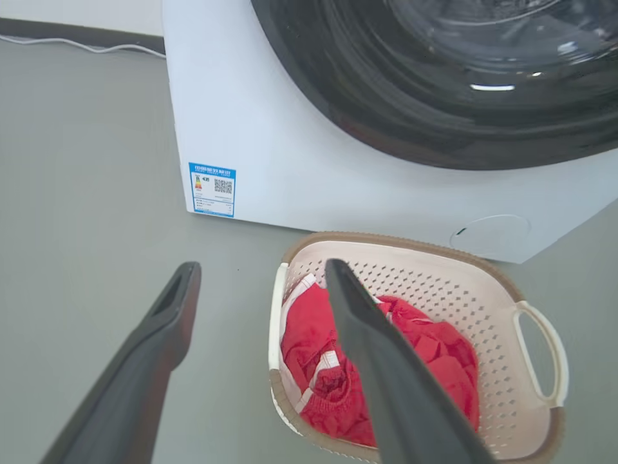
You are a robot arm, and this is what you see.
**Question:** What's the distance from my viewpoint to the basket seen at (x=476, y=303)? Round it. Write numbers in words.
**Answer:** Forty-three centimetres.

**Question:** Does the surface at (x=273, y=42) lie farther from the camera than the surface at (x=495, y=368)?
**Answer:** No.

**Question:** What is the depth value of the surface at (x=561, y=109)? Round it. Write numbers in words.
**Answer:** Thirty-four centimetres.

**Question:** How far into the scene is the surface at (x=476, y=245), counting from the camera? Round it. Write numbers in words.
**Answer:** Fifty-four centimetres.

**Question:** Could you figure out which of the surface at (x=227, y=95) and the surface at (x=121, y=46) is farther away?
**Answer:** The surface at (x=121, y=46).

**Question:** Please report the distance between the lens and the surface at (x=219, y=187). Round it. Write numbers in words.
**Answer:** Forty-four centimetres.

